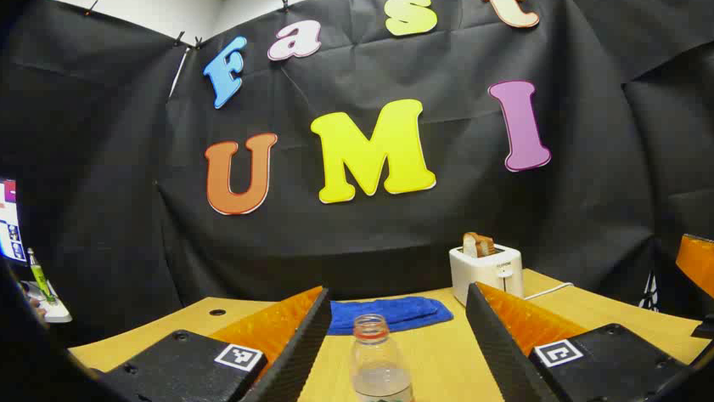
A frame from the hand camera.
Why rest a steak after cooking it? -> Resting lets the juices redistribute so less runs out when you cut it.
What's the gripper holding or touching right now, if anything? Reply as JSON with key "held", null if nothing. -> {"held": null}
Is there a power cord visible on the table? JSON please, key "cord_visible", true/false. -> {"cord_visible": true}
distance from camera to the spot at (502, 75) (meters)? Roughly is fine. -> 0.64
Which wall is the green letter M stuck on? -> The M is yellow, not green, and it's on the black fabric backdrop.
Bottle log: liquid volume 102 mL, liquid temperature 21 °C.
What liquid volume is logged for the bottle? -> The logged liquid volume is 102 mL.
